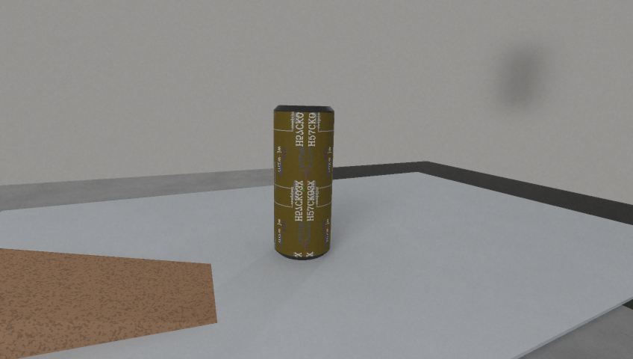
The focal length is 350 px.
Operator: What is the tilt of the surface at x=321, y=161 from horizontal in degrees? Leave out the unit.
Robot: 90
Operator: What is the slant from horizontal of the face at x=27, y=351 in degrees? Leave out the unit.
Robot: 90
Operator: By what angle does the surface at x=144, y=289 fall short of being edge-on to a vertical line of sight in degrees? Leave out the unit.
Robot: 77
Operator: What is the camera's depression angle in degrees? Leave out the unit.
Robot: 12
